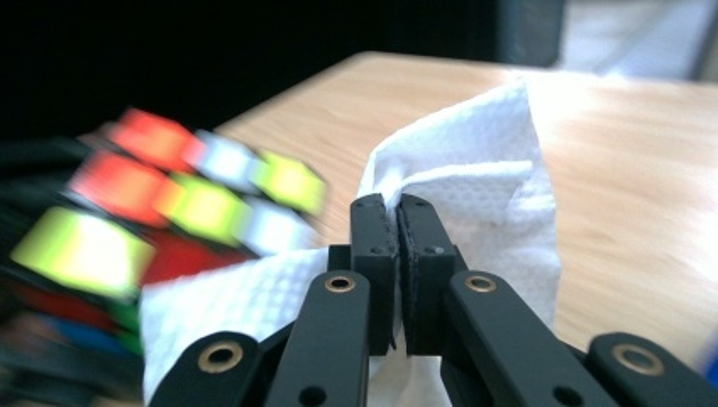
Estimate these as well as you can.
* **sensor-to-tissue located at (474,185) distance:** 10 cm
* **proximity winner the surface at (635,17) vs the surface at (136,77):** the surface at (136,77)
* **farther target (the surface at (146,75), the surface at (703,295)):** the surface at (146,75)
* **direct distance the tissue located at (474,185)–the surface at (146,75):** 94 cm
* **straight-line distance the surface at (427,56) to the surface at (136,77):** 98 cm
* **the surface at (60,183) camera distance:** 15 cm
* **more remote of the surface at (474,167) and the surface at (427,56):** the surface at (427,56)
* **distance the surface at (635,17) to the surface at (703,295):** 272 cm
